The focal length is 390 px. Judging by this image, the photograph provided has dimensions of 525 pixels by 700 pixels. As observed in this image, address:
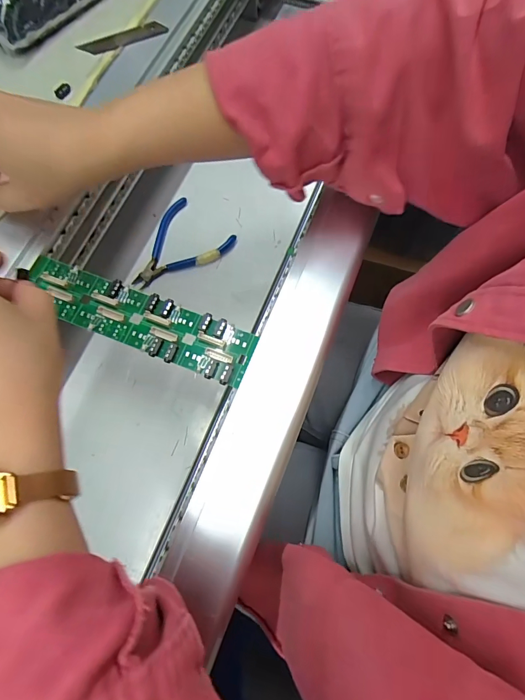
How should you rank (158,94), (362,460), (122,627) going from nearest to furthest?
1. (122,627)
2. (158,94)
3. (362,460)

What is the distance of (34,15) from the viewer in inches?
13.41

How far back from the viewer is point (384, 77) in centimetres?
21.0

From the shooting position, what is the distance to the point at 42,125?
8.86 inches

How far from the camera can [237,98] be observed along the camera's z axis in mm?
224

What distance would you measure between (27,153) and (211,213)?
0.242 meters

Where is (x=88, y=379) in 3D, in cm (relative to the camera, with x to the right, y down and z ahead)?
(-16.4, 2.7, 36.3)

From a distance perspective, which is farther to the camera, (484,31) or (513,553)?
(484,31)

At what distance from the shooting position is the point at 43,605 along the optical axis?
12.7cm

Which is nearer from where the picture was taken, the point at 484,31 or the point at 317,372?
the point at 484,31

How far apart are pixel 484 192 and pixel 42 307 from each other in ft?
0.870

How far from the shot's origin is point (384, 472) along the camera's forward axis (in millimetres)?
285

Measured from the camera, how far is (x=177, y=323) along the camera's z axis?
11.26 inches

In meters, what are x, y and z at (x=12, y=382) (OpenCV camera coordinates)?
(-0.102, 0.013, 0.159)

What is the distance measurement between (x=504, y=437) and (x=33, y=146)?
1.012ft

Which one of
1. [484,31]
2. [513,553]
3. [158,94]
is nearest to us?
[513,553]

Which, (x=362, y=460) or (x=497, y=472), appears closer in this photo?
(x=497, y=472)

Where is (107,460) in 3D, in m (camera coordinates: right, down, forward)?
(-0.140, 0.100, 0.349)

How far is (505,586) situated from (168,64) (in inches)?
18.23

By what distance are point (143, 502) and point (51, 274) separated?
0.681ft

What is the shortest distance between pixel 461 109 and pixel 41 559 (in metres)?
0.288

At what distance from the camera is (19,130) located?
224 mm

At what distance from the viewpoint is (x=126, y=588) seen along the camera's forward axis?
5.92 inches
